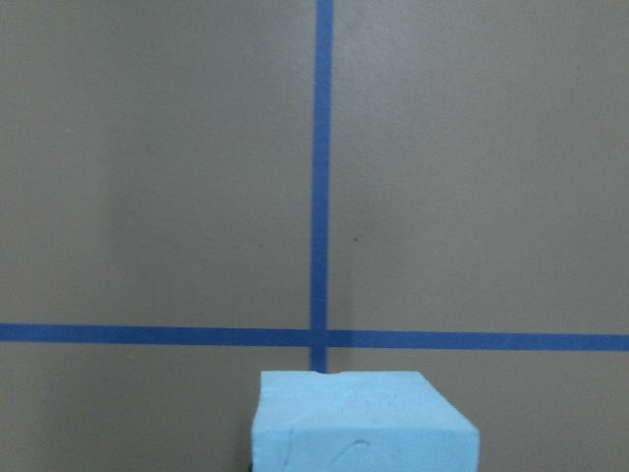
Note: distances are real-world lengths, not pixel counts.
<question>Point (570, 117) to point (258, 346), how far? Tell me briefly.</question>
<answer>roughly 228 millimeters</answer>
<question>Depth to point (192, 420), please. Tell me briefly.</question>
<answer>252 millimeters, roughly.</answer>
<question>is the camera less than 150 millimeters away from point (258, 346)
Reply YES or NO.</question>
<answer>NO.</answer>
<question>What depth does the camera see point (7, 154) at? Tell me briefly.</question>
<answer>Roughly 250 millimeters.</answer>
